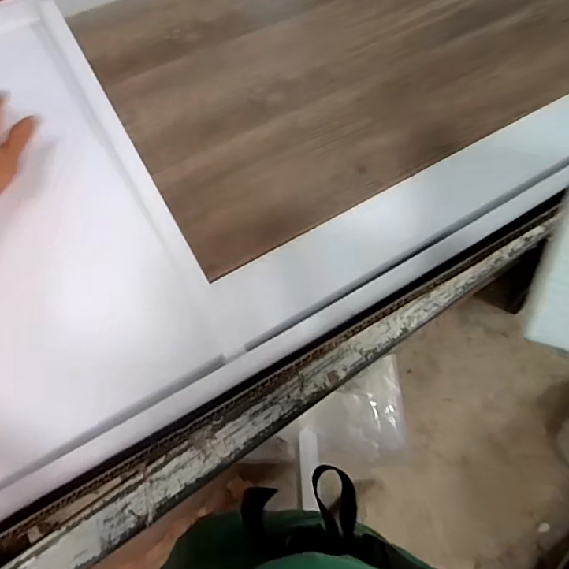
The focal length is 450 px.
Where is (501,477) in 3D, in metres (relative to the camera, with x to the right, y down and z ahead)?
(0.600, 0.531, 1.526)

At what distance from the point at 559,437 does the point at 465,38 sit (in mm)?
1328

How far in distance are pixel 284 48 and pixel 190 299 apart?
361 millimetres

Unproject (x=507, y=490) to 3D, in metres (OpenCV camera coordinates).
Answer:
(0.607, 0.561, 1.514)

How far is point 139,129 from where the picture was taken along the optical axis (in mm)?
481

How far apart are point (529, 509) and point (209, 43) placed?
1.54 metres

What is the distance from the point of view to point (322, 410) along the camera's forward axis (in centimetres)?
112.1

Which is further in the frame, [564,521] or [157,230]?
[564,521]

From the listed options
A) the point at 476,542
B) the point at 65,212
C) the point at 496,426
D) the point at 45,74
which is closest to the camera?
the point at 65,212

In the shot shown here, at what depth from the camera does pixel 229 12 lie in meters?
0.56

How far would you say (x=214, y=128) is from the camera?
50.1 cm

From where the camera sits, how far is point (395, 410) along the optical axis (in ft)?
3.70

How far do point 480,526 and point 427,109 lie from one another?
1280 millimetres

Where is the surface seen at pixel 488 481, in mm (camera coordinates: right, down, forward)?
(557, 538, 1509)

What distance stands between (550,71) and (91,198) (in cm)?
60.1

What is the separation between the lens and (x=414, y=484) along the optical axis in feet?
4.69

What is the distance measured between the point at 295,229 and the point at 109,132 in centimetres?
22.5

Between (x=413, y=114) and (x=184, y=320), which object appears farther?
(x=413, y=114)

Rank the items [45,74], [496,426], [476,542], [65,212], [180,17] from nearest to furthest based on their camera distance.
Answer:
[65,212] < [45,74] < [180,17] < [476,542] < [496,426]

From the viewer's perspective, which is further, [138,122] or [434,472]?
[434,472]

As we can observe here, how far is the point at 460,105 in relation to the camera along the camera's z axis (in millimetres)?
580

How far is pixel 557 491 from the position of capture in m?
1.53

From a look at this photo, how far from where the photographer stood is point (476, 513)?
1.47 m
